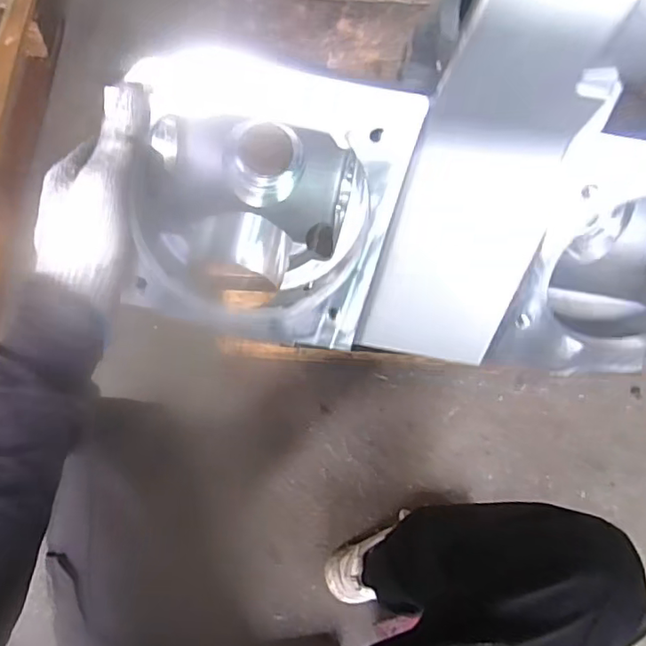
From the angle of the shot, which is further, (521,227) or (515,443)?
(515,443)

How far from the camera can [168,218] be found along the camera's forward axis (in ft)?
1.582

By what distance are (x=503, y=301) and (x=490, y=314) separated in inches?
0.56

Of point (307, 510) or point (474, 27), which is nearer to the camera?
point (474, 27)

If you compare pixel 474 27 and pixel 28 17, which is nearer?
pixel 474 27

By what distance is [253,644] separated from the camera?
0.484 metres

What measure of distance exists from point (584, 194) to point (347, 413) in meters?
0.645

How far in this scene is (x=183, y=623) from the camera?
466 millimetres

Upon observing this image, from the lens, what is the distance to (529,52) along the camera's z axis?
300 millimetres

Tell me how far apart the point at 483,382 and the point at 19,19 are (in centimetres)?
110.9

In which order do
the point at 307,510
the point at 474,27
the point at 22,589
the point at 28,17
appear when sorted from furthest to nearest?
the point at 28,17 > the point at 307,510 > the point at 22,589 > the point at 474,27

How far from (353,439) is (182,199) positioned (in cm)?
60.5

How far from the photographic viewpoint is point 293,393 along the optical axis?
960 millimetres

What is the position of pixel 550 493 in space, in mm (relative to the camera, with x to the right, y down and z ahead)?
(377, 292, 995)

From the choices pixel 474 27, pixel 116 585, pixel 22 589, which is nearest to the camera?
pixel 474 27

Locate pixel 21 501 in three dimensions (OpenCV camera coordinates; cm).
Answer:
(-17.6, 10.5, 30.1)

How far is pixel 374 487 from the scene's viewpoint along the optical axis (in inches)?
38.14

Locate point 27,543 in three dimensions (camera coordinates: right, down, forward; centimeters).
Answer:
(-18.0, 13.5, 31.4)

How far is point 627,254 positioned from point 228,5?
19.63 inches

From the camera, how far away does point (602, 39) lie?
0.943 ft

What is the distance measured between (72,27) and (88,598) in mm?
1232

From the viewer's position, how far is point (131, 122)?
32.1cm

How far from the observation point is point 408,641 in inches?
20.08
